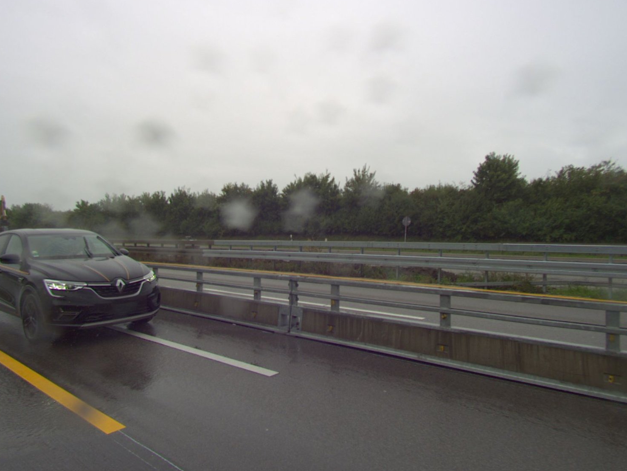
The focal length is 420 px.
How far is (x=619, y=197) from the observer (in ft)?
105

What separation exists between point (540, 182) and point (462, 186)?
24.8 ft

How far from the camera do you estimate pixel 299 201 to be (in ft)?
163

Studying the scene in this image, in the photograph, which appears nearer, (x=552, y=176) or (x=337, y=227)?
(x=552, y=176)

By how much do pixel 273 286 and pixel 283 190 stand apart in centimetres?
3969

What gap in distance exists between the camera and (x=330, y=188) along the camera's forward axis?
46.8 m

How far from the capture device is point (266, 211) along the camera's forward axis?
170 ft

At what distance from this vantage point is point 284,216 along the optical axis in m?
51.4

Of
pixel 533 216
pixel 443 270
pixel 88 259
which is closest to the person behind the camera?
pixel 88 259

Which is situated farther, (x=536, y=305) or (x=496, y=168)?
(x=496, y=168)

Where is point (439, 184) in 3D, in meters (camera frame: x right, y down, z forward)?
(12.24, -4.87, 42.56)

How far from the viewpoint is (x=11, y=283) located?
19.6 ft

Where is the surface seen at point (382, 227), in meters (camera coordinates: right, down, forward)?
(6.62, -0.82, 42.04)

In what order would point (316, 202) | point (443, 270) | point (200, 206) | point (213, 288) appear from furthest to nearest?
point (200, 206) → point (316, 202) → point (443, 270) → point (213, 288)

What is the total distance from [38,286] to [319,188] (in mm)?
43569

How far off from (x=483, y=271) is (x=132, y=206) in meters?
67.3

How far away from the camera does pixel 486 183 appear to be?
37.5 metres

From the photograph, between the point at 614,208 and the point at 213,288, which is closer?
the point at 213,288

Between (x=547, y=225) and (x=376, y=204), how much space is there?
15.7 m

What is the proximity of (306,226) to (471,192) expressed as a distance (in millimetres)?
17918

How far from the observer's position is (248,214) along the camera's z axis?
5402cm

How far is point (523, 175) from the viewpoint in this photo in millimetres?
37351

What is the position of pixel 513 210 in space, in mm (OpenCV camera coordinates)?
(15885, -1935, 35262)
